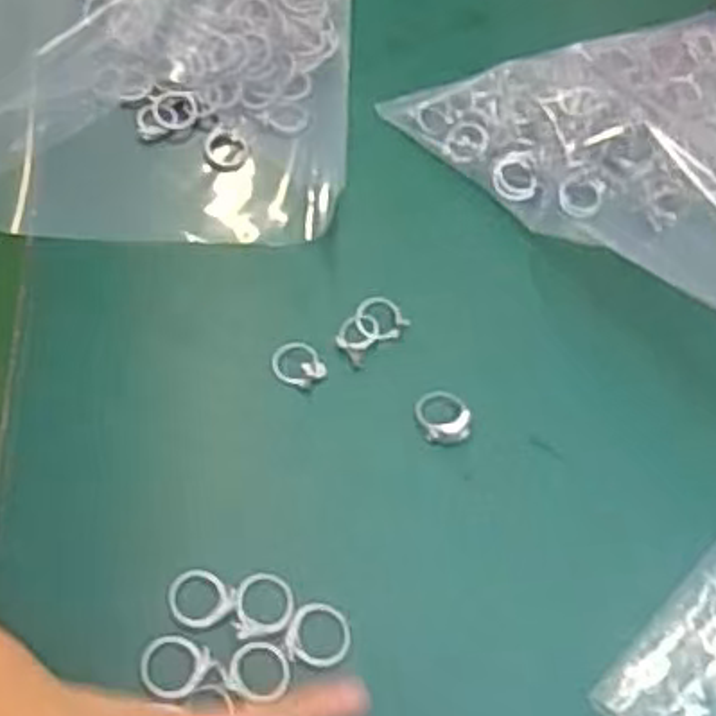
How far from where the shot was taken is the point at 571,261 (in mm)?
487

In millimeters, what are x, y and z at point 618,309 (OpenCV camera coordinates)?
(113, -25, 483)

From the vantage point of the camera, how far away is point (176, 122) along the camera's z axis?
0.514m

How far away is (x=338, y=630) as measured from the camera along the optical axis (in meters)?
0.405

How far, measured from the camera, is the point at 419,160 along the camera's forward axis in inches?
20.51

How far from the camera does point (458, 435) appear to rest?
0.448m

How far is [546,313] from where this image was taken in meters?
0.480

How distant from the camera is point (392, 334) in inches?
18.42

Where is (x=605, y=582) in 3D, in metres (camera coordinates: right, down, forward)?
(0.090, 0.080, 0.428)

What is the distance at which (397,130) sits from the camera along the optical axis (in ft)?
1.749

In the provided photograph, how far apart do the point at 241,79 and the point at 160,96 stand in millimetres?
44

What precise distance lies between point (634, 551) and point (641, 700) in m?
0.055

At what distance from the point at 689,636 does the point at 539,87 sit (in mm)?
264

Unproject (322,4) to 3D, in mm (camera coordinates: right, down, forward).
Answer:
(-19, -197, 547)

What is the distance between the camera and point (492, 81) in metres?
0.524
